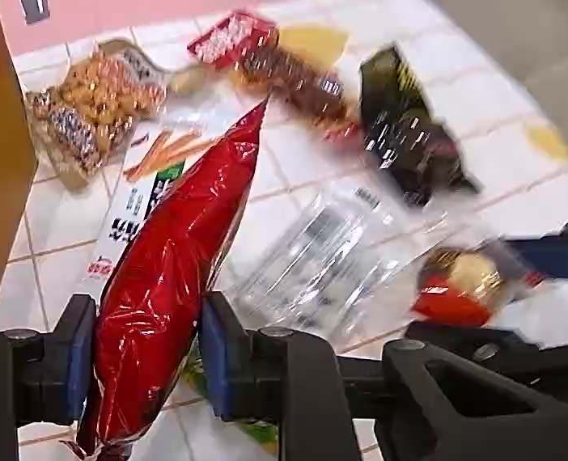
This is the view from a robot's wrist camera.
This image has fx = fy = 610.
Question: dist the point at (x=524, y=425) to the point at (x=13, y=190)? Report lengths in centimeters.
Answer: Straight line: 27.5 cm.

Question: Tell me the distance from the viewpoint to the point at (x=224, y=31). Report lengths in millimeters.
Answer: Looks like 383 mm.

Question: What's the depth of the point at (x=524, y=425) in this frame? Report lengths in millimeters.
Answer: Roughly 75 mm from the viewpoint.

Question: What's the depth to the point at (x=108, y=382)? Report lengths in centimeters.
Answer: The depth is 12.5 cm.

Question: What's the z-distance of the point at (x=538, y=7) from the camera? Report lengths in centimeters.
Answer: Roughly 48.3 cm from the viewpoint.

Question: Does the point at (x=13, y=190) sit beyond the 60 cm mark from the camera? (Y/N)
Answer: N

